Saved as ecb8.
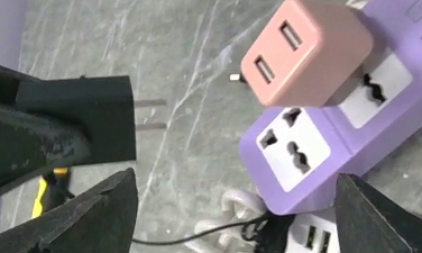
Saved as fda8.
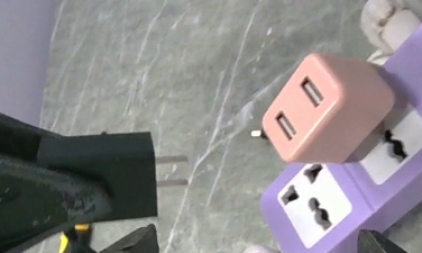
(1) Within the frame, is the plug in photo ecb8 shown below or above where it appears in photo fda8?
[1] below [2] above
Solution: [2]
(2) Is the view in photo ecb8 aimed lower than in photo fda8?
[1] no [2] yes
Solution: [2]
